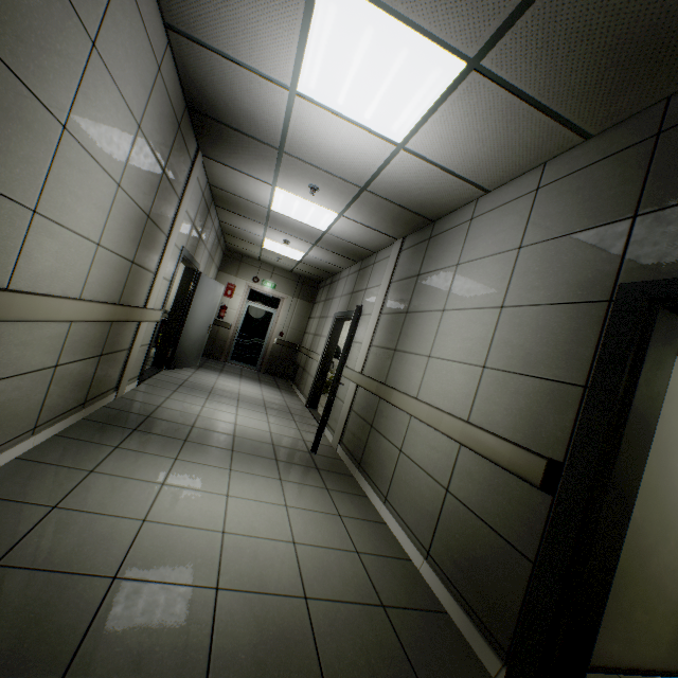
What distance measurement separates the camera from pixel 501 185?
313 cm

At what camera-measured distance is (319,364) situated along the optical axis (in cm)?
745

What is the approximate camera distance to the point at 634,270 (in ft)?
5.83

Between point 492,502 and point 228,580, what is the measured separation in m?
1.64

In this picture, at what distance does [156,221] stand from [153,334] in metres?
1.95

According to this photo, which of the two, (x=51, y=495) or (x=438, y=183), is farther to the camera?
(x=438, y=183)

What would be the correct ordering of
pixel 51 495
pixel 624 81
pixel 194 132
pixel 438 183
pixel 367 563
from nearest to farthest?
pixel 624 81 → pixel 51 495 → pixel 367 563 → pixel 438 183 → pixel 194 132

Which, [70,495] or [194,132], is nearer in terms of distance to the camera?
[70,495]

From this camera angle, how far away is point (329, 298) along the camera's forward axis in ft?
28.7

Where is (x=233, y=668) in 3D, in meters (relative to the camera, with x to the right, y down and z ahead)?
(-0.44, 1.38, 1.42)

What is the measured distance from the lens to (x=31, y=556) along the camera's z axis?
1644mm

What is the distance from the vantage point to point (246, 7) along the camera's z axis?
214 cm

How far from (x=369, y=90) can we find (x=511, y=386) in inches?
92.7

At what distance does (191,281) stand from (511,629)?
22.0 feet

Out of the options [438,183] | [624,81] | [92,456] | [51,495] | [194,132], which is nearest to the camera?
[624,81]

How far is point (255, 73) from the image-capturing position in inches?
106

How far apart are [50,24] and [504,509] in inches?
135

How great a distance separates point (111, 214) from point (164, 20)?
1.45 metres

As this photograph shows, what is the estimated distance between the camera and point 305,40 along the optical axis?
89.0 inches

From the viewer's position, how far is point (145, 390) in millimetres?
4934

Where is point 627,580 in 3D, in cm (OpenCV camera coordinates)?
(158, 132, 185)

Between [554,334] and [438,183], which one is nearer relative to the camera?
[554,334]

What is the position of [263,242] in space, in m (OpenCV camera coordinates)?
(-1.79, -2.29, 8.02)
